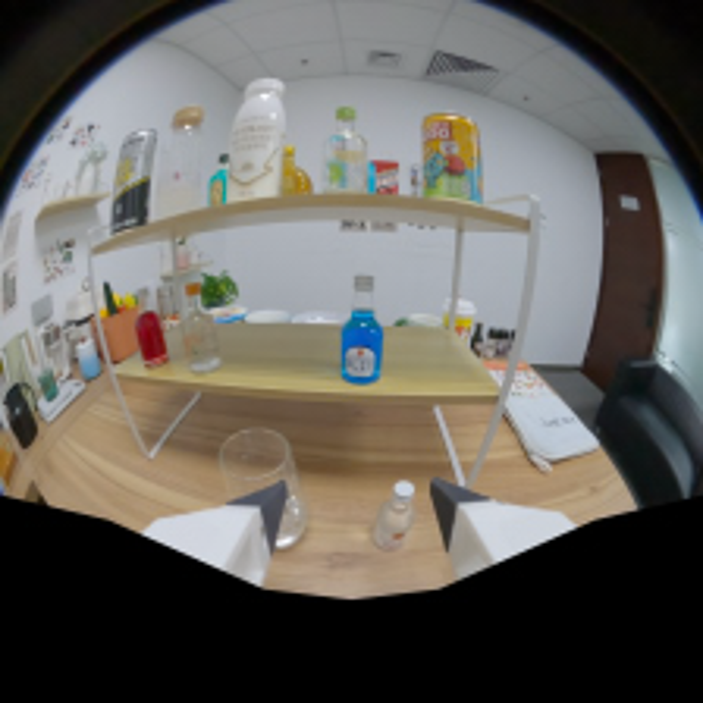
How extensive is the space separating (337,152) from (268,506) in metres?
0.245

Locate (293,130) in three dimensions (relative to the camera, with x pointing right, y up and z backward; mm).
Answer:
(-443, 1702, -1518)

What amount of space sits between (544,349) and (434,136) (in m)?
2.656

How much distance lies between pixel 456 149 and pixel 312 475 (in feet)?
1.327

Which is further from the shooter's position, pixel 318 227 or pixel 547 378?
pixel 547 378

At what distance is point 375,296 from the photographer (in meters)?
2.051

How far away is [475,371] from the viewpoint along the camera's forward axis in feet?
0.944

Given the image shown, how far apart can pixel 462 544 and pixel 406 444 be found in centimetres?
34.2

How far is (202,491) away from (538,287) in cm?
255.3

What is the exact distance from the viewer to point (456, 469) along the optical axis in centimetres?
34.4

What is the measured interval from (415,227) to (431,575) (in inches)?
79.63

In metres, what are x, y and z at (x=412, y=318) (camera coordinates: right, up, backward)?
(0.157, 0.090, -0.692)

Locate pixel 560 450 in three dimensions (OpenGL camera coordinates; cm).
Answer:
(34.4, -16.0, -33.1)

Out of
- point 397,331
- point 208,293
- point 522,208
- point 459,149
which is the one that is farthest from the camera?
point 522,208

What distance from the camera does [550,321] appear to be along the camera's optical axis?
203.1 cm

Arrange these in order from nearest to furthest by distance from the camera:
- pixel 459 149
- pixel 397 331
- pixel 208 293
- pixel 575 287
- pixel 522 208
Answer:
pixel 459 149 → pixel 397 331 → pixel 208 293 → pixel 522 208 → pixel 575 287

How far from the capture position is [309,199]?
7.10 inches

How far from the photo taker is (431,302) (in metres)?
2.044

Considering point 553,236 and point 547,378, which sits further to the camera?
point 547,378

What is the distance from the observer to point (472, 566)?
61mm

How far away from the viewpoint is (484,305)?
202.9 centimetres

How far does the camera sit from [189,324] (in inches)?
9.70

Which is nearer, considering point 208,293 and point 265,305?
point 208,293
